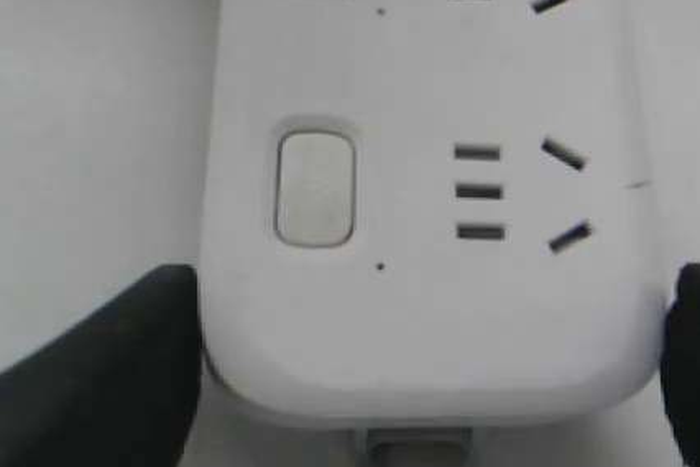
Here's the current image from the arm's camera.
Q: Roughly how far is the white power strip @ (431,247) from the switch @ (314,186) in the actual scene?
A: 0.018 m
Q: How long is the switch @ (314,186) physically?
A: 0.016 m
